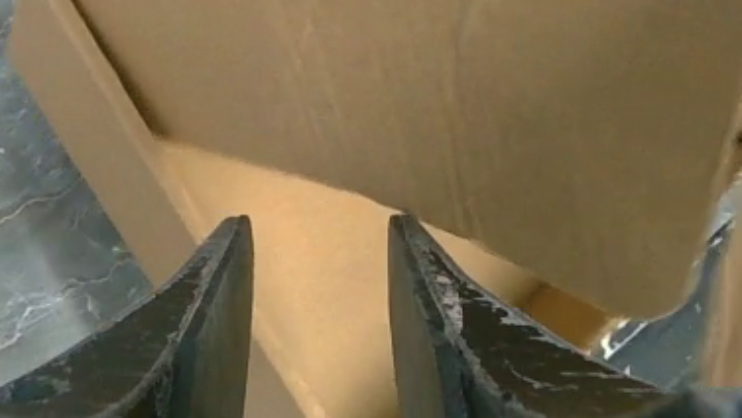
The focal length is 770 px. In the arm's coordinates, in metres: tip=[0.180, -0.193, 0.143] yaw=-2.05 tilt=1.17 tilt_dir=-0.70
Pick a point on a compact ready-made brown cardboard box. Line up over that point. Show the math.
Compact ready-made brown cardboard box: pixel (465, 10)
Going straight down, the gripper lands at: (140, 272)
Offset right in the image ≈ 0.005 m
Offset up in the image ≈ 0.030 m
Image right, in the arm's axes = (cos(yaw), sin(yaw)) = (cos(-2.05), sin(-2.05)) = (-0.461, -0.887)
Image up, in the arm's axes = (-sin(yaw), cos(yaw)) = (0.887, -0.461)
Move = offset right × image right + offset up × image up = 0.005 × (-0.461, -0.887) + 0.030 × (0.887, -0.461) = (0.024, -0.018) m
Target = tip + move = (0.180, -0.193) + (0.024, -0.018) = (0.204, -0.211) m
Distance to move = √(0.024² + (-0.018)²) = 0.030 m
Lined up before the move (within 0.02 m)? 0.030 ≥ 0.02, so no
